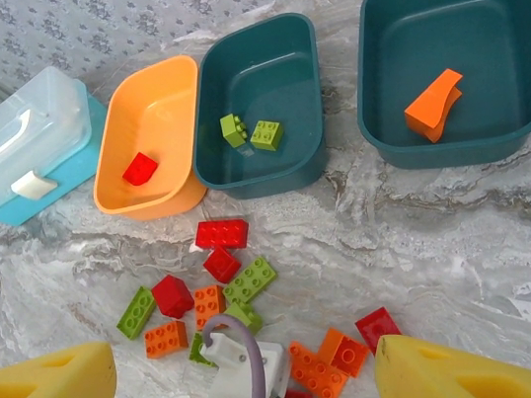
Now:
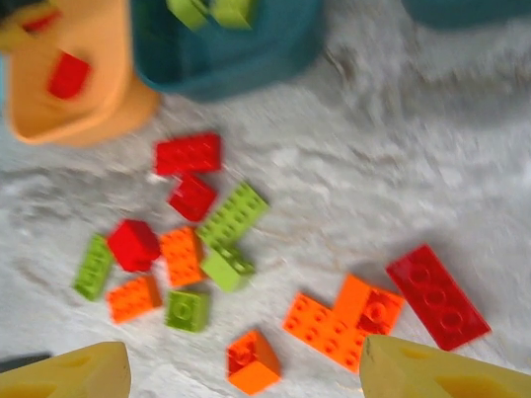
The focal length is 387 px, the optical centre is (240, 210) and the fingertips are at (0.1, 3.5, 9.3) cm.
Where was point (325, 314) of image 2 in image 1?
[311, 358]
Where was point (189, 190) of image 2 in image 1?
[221, 259]
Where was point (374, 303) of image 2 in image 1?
[347, 350]
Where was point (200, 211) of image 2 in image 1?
[227, 276]
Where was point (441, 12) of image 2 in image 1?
[397, 159]
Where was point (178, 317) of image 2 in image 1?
[199, 354]
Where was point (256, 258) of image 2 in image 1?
[264, 314]
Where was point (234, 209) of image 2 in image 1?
[252, 276]
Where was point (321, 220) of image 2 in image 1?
[314, 289]
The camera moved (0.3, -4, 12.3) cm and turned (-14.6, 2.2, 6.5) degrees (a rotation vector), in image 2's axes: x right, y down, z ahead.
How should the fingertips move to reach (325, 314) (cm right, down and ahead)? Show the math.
Same point in image 1: (311, 358)
Lens distortion: small
Without the rotation = (311, 358) rotated by (14.6, -2.2, -6.5) degrees = (302, 245)
Parallax in y = 245 - 314 = -69 px
Pixels from centre = 245 - 210 = 35 px
Depth = (focal length * move down - pixels from centre * move ahead) / parallax = (387 * (-4) - 35 * 12.3) / (-69) = (-1548 - 430.5) / (-69) = -1978.5 / (-69) = 28.7 cm
Right of the camera = (x - centre x) * depth / focal length = (325 - 240) * 28.7 / 387 = 6.3 cm
Down from the camera = (y - centre y) * depth / focal length = (314 - 210) * 28.7 / 387 = 7.7 cm
Offset = (right, down, depth) - fingertips = (6.3, 7.7, 28.7) - (0.1, 3.5, 9.3) = (6.2, 4.2, 19.4) cm
Between the fingers? no
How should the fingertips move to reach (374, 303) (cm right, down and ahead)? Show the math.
Same point in image 1: (347, 350)
Lens distortion: small
Without the rotation = (347, 350) rotated by (14.6, -2.2, -6.5) degrees = (335, 234)
Parallax in y = 234 - 303 = -69 px
Pixels from centre = 234 - 210 = 24 px
Depth = (focal length * move down - pixels from centre * move ahead) / parallax = (387 * (-4) - 24 * 12.3) / (-69) = (-1548 - 295.2) / (-69) = -1843.2 / (-69) = 26.7 cm
Right of the camera = (x - centre x) * depth / focal length = (374 - 240) * 26.7 / 387 = 9.2 cm
Down from the camera = (y - centre y) * depth / focal length = (303 - 210) * 26.7 / 387 = 6.4 cm
Offset = (right, down, depth) - fingertips = (9.2, 6.4, 26.7) - (0.1, 3.5, 9.3) = (9.1, 2.9, 17.4) cm
Between the fingers? no
